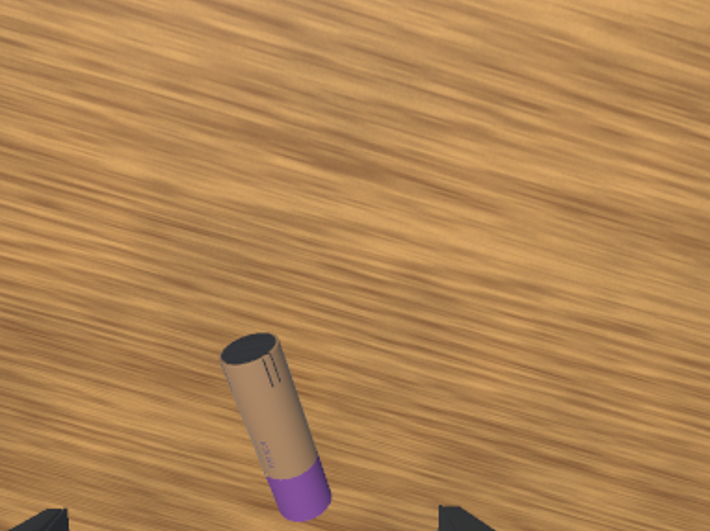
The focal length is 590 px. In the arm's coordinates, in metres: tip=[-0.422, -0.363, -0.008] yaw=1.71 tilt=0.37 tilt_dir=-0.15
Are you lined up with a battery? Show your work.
Battery: pixel (276, 424)
Spot straight below the gripper: (274, 427)
Error right in the image ≈ 0.000 m
Error up in the image ≈ 0.001 m
Image right, in the arm's axes = (cos(yaw), sin(yaw)) = (cos(1.71), sin(1.71)) = (-0.139, 0.990)
Image up, in the arm's axes = (-sin(yaw), cos(yaw)) = (-0.990, -0.139)
Move = error right × image right + error up × image up = 0.000 × (-0.139, 0.990) + 0.001 × (-0.990, -0.139) = (-0.001, 0.000) m
Goal = tip + move = (-0.422, -0.363) + (-0.001, 0.000) = (-0.423, -0.363) m
Distance to move = √((-0.001)² + 0.000²) = 0.001 m
Lined up (within 0.02 m)? 0.001 < 0.02, so yes
